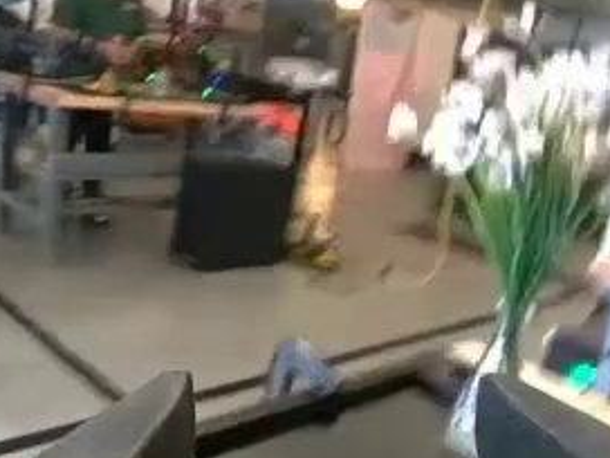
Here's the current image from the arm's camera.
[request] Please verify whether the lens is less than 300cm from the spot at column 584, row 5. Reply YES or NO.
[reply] NO
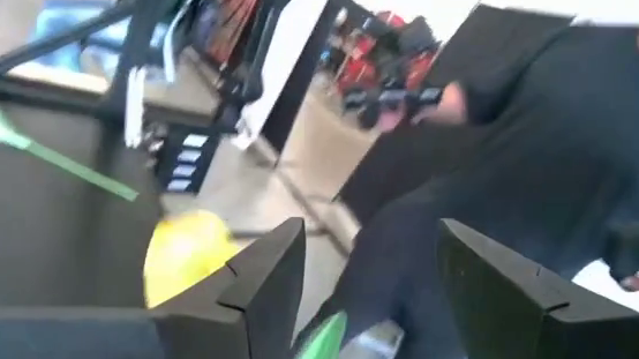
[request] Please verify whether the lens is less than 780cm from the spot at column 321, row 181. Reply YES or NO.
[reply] YES
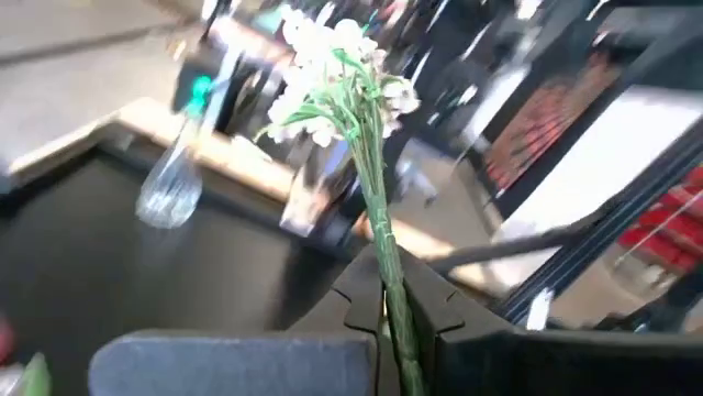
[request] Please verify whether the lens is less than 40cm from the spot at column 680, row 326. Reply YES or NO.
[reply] NO
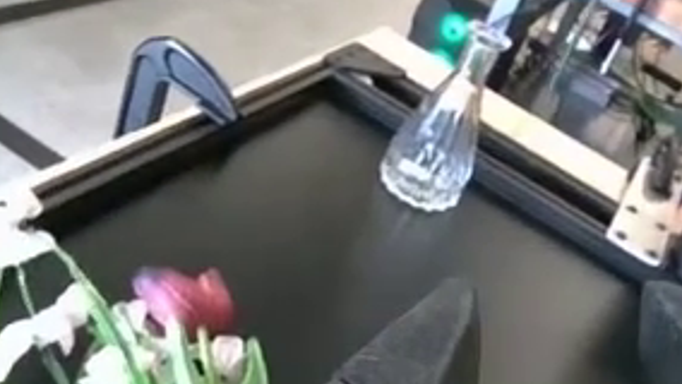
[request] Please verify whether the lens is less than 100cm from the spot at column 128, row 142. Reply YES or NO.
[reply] YES
